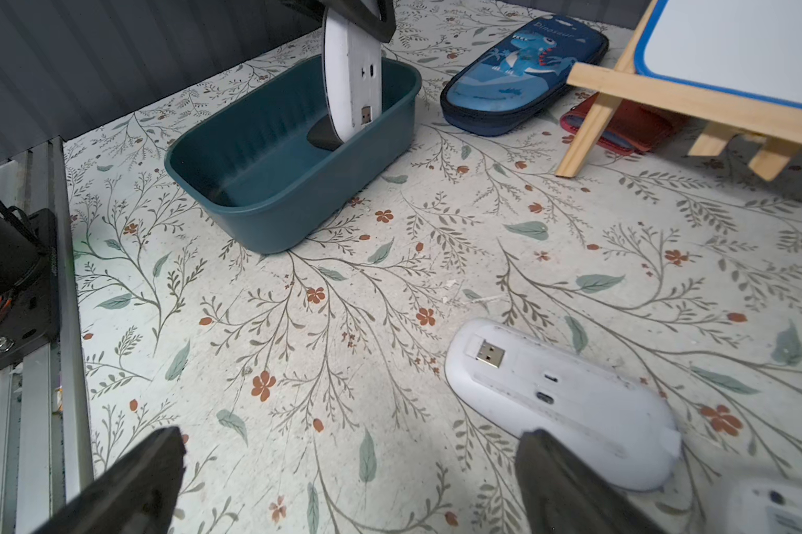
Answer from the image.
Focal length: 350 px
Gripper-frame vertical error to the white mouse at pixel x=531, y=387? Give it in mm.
The up/down offset of the white mouse at pixel x=531, y=387 from the tool axis, in the gripper frame, is 60 millimetres down.
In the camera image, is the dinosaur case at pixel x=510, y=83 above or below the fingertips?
In the camera image, the dinosaur case at pixel x=510, y=83 is above the fingertips.
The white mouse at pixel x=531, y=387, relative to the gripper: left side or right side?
In the photo, the white mouse at pixel x=531, y=387 is found to the right of the gripper.
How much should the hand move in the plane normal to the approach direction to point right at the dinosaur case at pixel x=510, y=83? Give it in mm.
To line the gripper up with the dinosaur case at pixel x=510, y=83 in its own frame, it should move 159 millimetres to the right and 66 millimetres up.
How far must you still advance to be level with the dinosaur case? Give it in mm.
Depth-wise, along the approach, the dinosaur case lies in front of the fingers by 334 millimetres.
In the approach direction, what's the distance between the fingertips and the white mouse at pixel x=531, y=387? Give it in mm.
The forward offset of the white mouse at pixel x=531, y=387 from the gripper's fingertips along the tool axis is 77 millimetres.
